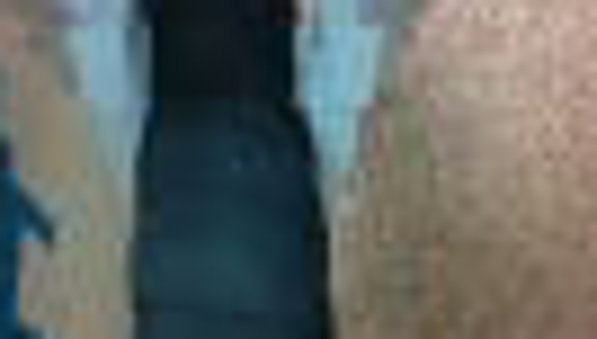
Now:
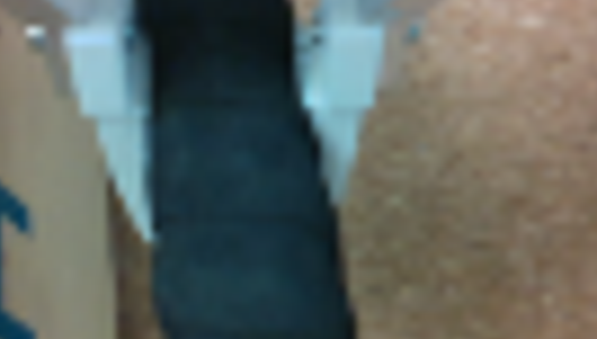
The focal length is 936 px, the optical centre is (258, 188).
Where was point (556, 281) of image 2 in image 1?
out of view
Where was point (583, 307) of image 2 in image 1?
out of view
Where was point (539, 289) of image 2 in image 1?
out of view
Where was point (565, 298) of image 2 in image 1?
out of view
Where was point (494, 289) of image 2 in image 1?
out of view
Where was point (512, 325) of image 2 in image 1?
out of view
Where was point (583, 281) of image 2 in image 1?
out of view
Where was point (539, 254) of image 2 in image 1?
out of view
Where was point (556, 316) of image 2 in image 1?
out of view
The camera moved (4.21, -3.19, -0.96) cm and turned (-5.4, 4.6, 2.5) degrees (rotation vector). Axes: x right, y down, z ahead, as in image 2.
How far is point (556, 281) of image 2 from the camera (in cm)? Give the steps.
Match in image 1: out of view, so can't triangulate
Depth by eye ≈ 28.1 cm
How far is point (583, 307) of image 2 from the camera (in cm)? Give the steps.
Match in image 1: out of view, so can't triangulate
Depth by eye ≈ 27.7 cm
